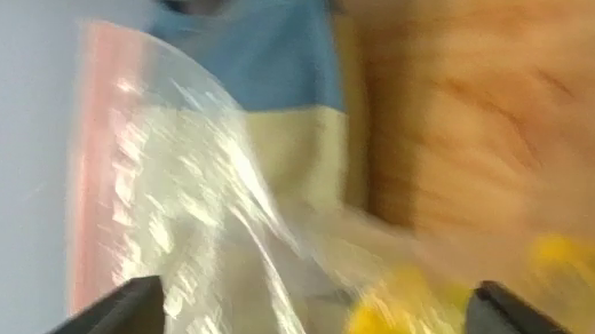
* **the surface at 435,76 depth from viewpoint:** 481 mm
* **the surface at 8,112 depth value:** 747 mm
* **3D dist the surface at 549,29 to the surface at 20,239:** 588 mm
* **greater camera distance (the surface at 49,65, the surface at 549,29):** the surface at 49,65
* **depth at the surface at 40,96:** 757 mm
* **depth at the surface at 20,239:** 769 mm
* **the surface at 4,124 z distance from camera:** 748 mm
